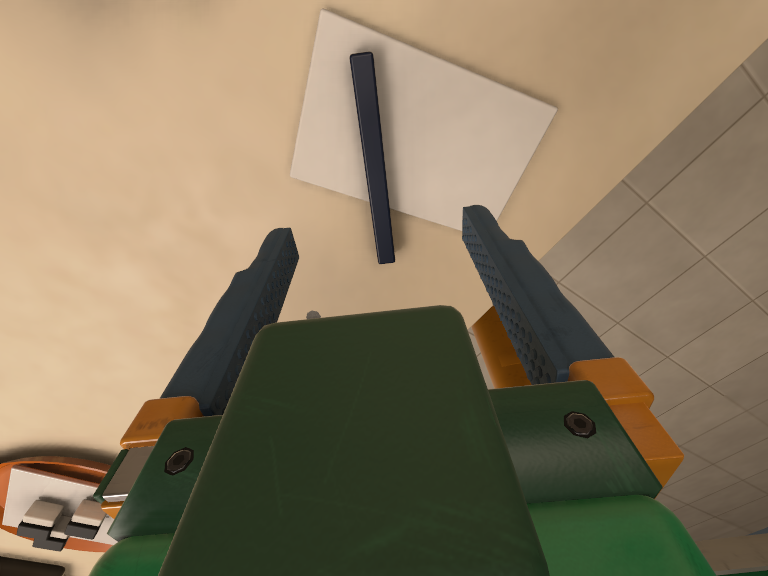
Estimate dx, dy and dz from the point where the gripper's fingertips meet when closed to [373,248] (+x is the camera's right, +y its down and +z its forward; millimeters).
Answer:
(-6, -6, 118)

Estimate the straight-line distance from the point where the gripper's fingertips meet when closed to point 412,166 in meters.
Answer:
0.100

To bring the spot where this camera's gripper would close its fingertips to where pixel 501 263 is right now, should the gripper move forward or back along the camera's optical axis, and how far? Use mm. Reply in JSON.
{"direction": "back", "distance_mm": 50}

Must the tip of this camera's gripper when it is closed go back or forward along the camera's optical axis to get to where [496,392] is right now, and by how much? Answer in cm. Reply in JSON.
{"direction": "back", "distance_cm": 10.4}

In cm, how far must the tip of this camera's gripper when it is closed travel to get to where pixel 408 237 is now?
11.6

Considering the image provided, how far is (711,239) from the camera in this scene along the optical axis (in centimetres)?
131.8

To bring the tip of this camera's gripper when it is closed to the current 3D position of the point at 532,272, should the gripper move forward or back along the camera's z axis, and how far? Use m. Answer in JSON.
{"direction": "back", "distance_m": 0.057}

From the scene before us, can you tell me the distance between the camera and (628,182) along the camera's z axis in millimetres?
1183

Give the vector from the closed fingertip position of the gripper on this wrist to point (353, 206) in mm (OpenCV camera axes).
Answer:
(-20, -36, 97)

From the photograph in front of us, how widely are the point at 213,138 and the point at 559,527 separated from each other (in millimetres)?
269

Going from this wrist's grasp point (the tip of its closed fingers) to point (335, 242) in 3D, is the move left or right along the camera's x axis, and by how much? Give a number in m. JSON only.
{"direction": "left", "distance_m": 0.037}

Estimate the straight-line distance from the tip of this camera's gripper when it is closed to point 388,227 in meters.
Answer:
0.092

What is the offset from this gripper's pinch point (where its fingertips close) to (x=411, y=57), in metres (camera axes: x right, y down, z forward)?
(0.019, -0.113, 0.042)

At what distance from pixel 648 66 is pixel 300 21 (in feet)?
0.716

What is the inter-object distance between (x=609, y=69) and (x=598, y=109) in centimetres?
2.3

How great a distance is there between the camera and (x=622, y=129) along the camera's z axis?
0.786ft

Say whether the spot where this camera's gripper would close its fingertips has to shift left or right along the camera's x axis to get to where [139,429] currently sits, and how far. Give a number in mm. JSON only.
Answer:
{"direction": "left", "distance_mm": 50}

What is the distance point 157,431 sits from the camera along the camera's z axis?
2.88 inches

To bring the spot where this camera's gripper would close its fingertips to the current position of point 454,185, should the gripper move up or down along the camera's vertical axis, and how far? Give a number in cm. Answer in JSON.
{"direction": "up", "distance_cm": 4.8}

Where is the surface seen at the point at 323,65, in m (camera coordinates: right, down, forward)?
(-0.037, -0.135, 0.209)
